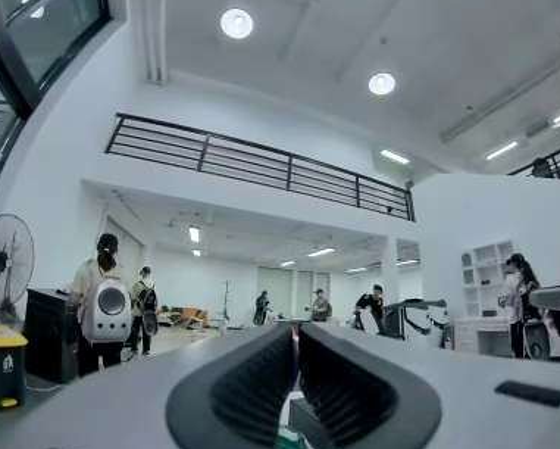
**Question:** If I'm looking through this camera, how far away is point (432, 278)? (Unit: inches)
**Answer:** 139.9

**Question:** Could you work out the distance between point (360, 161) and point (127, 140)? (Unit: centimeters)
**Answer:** 445.7

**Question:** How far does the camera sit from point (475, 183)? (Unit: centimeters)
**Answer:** 309.7

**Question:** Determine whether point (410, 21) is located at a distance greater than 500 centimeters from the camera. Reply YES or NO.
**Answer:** NO.

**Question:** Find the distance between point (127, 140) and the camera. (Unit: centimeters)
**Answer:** 301.5

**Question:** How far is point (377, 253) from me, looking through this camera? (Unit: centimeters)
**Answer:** 494.9

